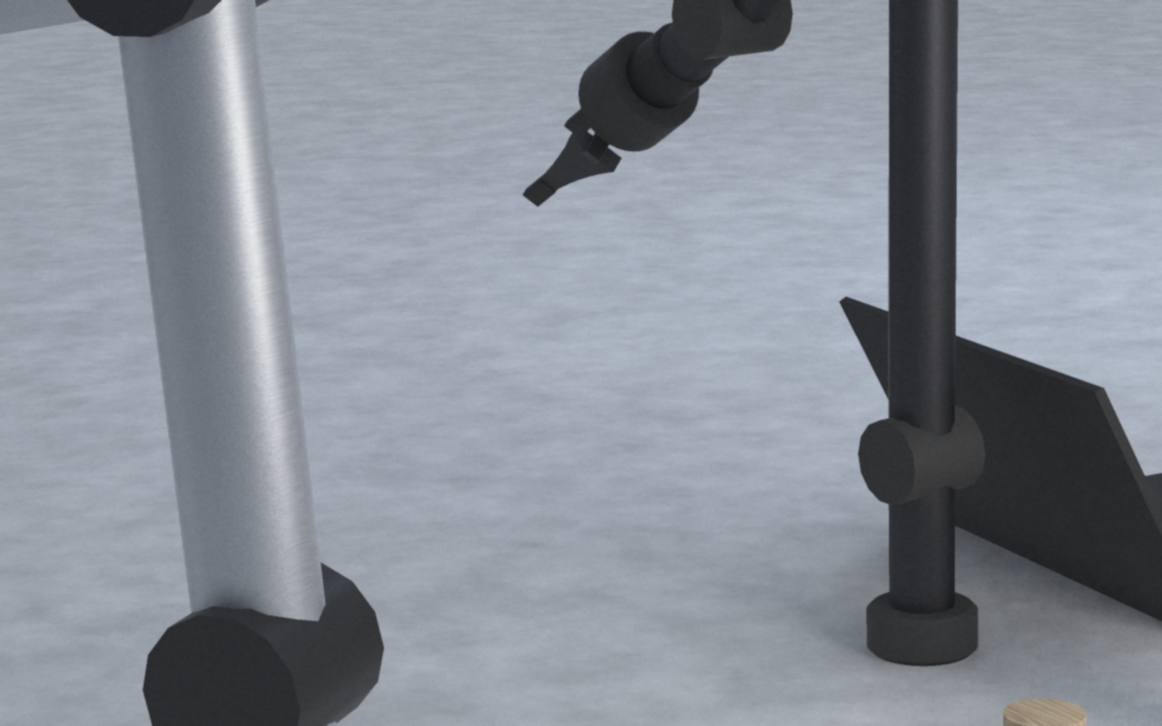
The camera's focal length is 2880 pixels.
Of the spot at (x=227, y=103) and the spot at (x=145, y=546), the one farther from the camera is the spot at (x=145, y=546).
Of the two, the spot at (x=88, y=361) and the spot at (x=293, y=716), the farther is the spot at (x=88, y=361).
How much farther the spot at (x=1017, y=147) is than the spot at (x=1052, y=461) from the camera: 2.08 metres.
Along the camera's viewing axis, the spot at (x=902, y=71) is 1.97 metres out.
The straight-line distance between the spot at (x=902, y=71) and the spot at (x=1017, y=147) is 2.28 metres.
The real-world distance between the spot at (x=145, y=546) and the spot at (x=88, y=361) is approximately 0.70 metres.
